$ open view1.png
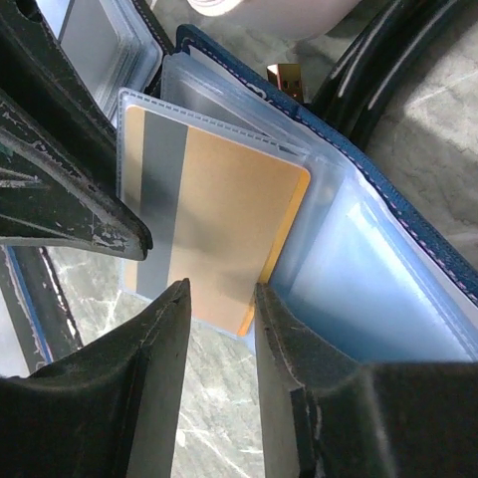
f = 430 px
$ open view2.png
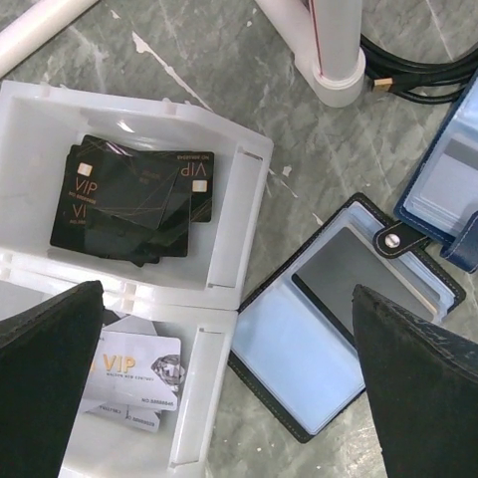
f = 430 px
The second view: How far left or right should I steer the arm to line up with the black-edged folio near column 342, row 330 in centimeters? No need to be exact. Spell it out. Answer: right: seven centimetres
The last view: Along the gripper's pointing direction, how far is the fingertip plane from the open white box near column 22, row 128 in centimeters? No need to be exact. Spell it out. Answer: sixteen centimetres
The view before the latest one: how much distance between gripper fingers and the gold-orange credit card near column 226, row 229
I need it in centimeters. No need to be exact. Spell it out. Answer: three centimetres
